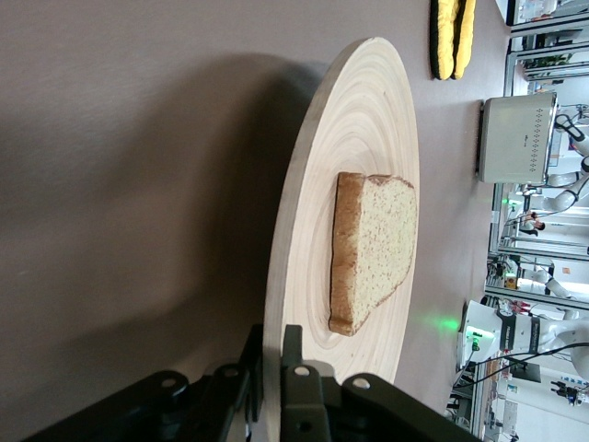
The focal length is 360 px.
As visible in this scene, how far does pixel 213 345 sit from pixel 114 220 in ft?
0.305

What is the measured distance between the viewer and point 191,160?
6.91 inches

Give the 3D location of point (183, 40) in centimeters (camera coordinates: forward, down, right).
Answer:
(16.4, -8.5, -5.3)

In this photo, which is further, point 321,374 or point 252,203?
point 252,203

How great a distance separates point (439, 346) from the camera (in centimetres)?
82.2

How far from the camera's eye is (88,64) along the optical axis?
131 millimetres

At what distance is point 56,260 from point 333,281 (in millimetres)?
169

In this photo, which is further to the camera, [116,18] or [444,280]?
[444,280]

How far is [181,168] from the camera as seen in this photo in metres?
0.171

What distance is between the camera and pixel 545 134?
3.084ft

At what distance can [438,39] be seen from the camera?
0.501 m

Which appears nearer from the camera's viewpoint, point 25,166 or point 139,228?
point 25,166

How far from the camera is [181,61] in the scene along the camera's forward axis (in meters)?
0.165

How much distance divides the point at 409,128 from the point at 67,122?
0.267 m

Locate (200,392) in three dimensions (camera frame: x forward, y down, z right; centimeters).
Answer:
(11.5, 5.4, -3.1)

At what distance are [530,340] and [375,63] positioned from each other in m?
1.204

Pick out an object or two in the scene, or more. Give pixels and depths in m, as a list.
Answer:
- plate [359, 121]: 0.246 m
- toast [377, 250]: 0.278 m

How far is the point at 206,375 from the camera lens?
12.7 centimetres
